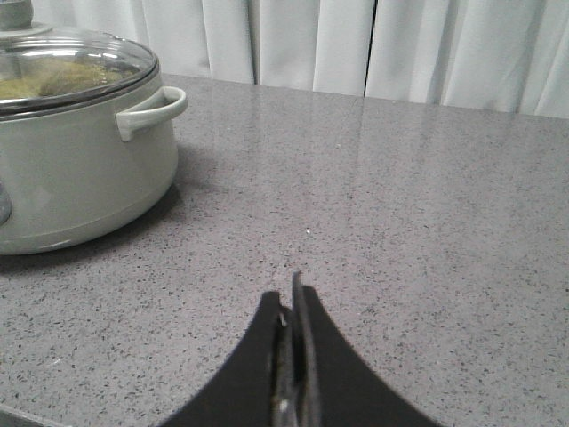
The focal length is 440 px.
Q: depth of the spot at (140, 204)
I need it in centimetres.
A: It's 40.2 centimetres away.
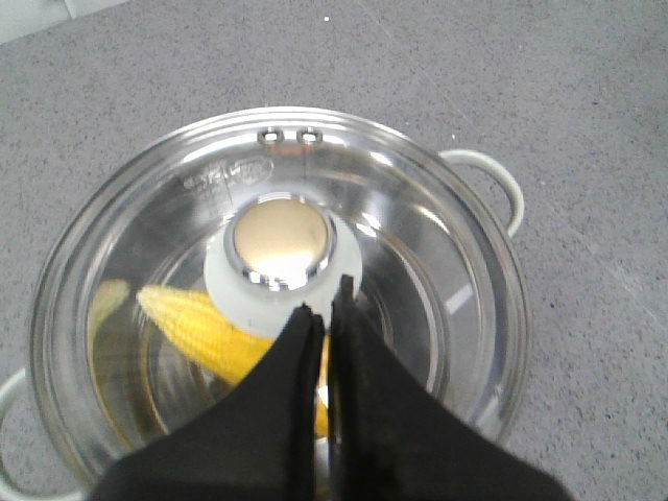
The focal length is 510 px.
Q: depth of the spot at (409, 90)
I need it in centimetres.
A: It's 51.1 centimetres away.
